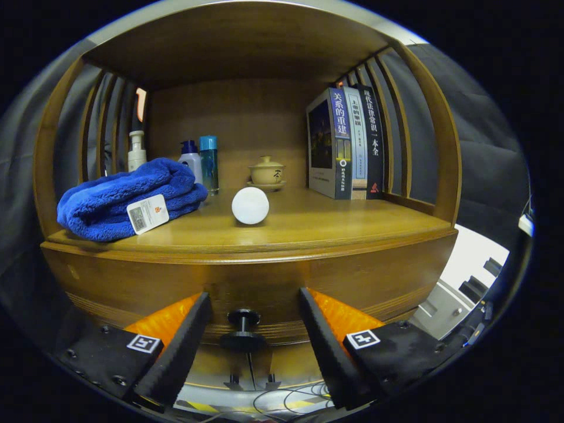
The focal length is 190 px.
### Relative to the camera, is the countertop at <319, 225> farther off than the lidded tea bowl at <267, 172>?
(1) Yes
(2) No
2

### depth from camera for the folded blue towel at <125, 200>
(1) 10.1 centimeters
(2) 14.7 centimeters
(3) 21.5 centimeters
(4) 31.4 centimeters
2

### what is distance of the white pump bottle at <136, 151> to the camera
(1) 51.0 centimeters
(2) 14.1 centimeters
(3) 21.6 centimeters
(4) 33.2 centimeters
4

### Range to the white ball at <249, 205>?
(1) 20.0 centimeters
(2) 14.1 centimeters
1

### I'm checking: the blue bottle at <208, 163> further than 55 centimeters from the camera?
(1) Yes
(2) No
2

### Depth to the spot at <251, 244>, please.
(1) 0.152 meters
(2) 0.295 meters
1

